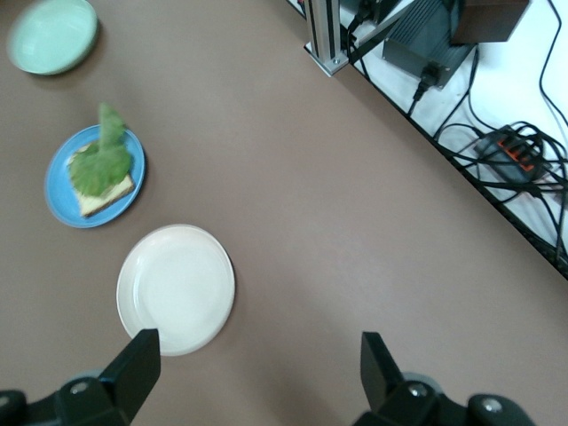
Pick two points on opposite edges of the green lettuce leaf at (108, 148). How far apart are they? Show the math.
True size ≈ 15.1 cm
Edges: (84, 195), (123, 121)
Size in the image = √((123 − 84)² + (195 − 121)²) = 84 px
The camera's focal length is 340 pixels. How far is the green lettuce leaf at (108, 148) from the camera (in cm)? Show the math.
Distance from the camera = focal length × true size / size in the image = 340 × 15.1 / 84 = 61.1 cm
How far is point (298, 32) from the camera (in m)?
0.646
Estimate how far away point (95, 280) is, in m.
0.589
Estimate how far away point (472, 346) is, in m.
0.464
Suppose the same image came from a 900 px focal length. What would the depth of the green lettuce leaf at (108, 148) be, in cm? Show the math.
Distance from the camera = focal length × true size / size in the image = 900 × 15.1 / 84 = 161.8 cm
